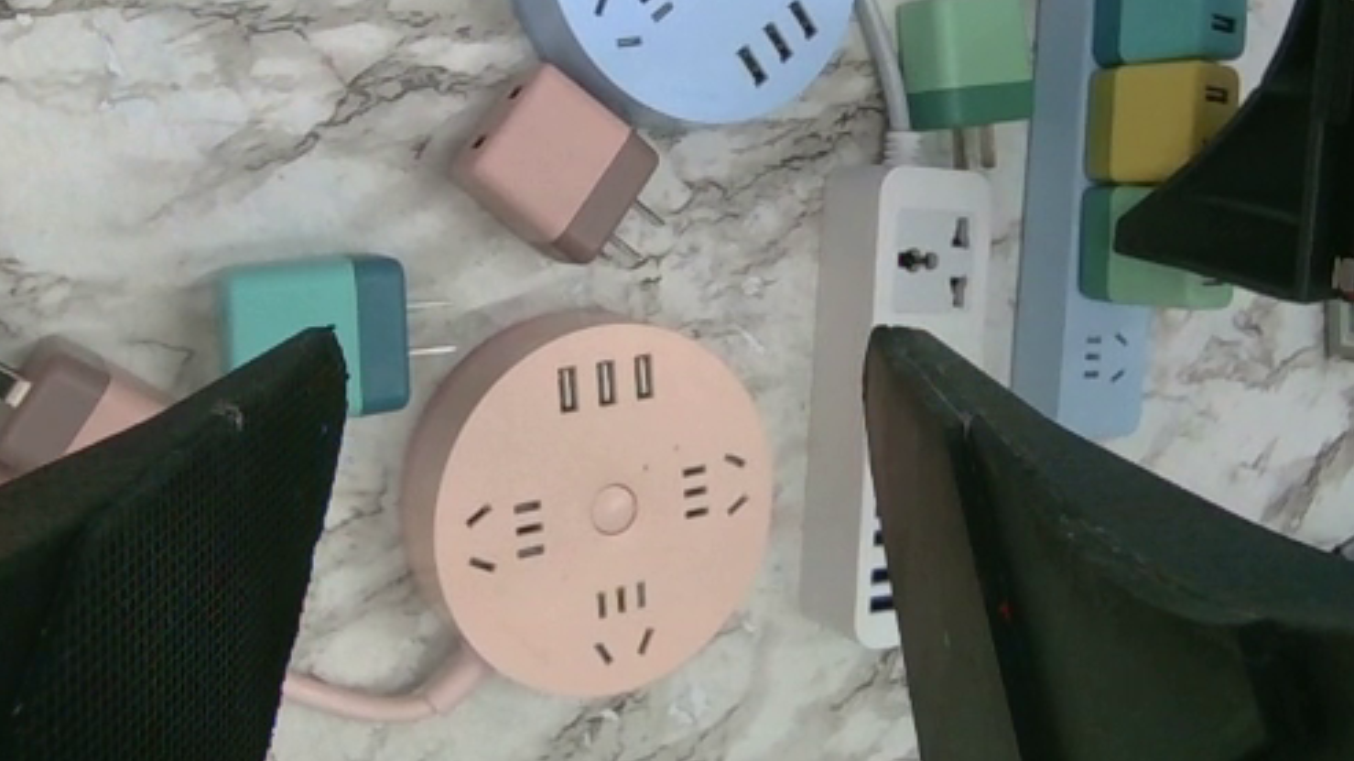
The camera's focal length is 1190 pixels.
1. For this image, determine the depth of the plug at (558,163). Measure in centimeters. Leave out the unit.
33.3
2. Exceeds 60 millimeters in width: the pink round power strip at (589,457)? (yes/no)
Yes.
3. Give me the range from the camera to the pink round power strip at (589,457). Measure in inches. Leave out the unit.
13.3
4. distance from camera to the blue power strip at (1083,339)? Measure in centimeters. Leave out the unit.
43.2
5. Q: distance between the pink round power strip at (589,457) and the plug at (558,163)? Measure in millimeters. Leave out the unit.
83
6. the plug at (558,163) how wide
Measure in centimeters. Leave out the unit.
4.8
